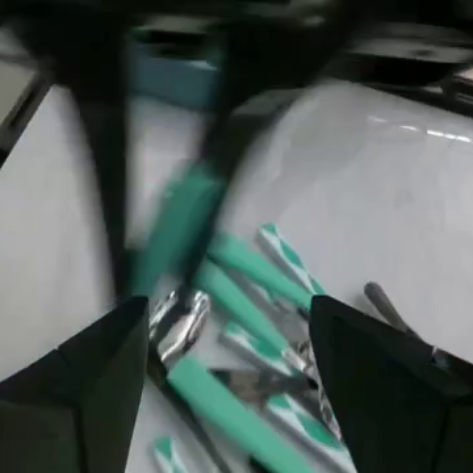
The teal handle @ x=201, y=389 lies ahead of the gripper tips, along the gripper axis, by 0.094 meters.
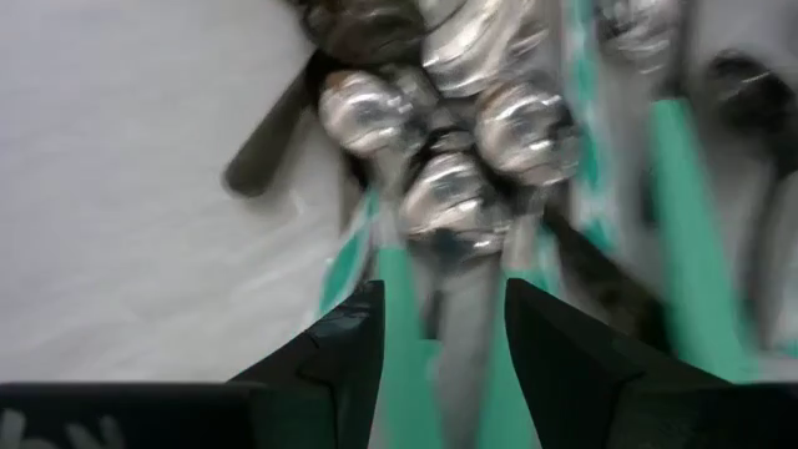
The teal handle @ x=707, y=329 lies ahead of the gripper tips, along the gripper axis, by 0.010 meters.
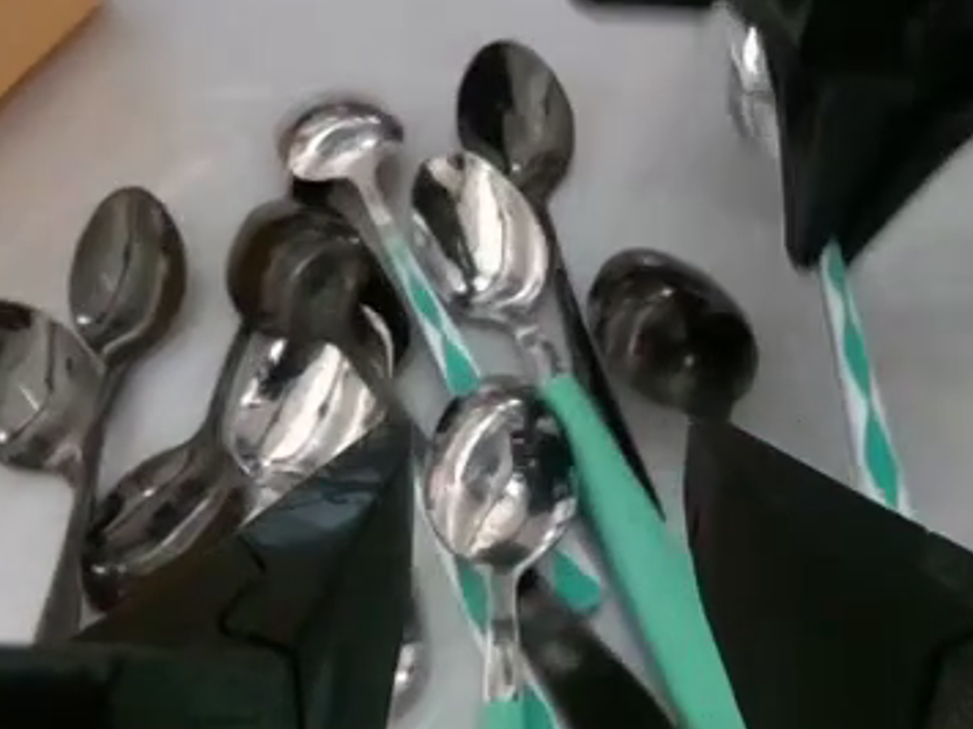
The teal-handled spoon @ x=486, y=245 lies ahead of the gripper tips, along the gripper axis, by 0.162 meters.
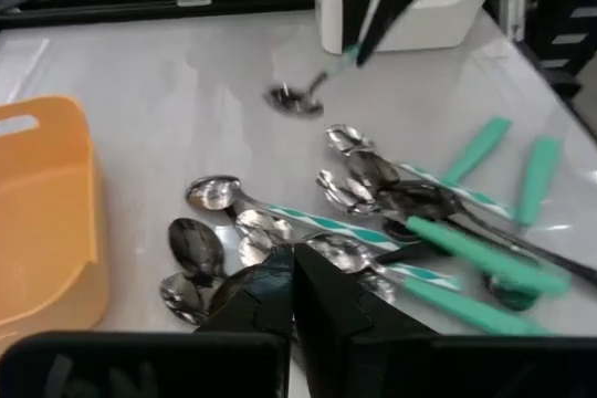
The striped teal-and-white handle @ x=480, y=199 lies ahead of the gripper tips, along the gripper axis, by 0.183 meters.
